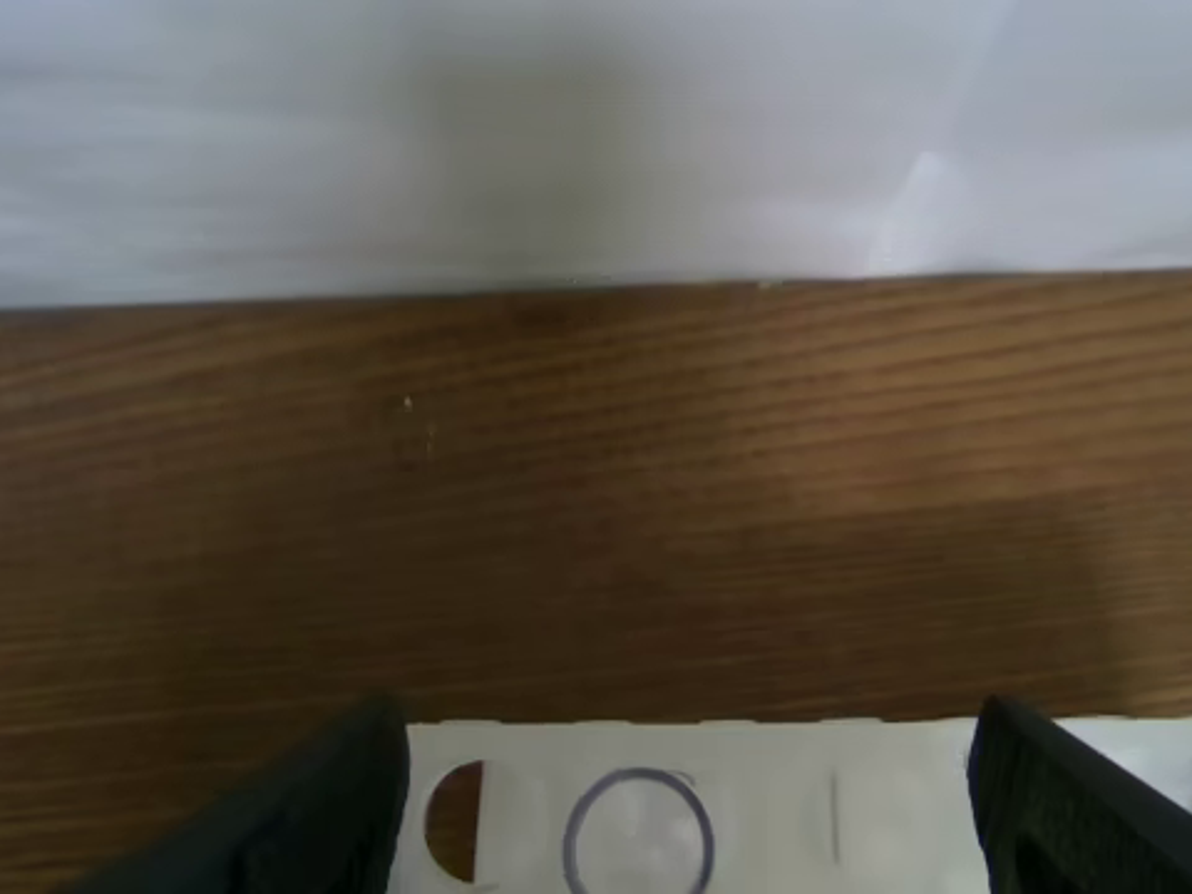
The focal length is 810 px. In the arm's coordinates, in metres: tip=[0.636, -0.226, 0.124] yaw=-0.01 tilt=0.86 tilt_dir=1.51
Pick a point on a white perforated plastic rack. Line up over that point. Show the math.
White perforated plastic rack: pixel (604, 783)
Going straight down, the gripper lands at: (661, 766)
Offset right in the image ≈ -0.014 m
Offset up in the image ≈ -0.004 m
Image right, in the arm's axes = (cos(yaw), sin(yaw)) = (cos(-0.01), sin(-0.01)) = (1.000, -0.010)
Image up, in the arm's axes = (-sin(yaw), cos(yaw)) = (0.010, 1.000)
Move = offset right × image right + offset up × image up = -0.014 × (1.000, -0.010) + (-0.004) × (0.010, 1.000) = (-0.014, -0.004) m
New position = tip + move = (0.636, -0.226) + (-0.014, -0.004) = (0.622, -0.230) m
Distance to move = √((-0.014)² + (-0.004)²) = 0.015 m
Lined up before the move (within 0.02 m)? 0.015 < 0.02, so yes
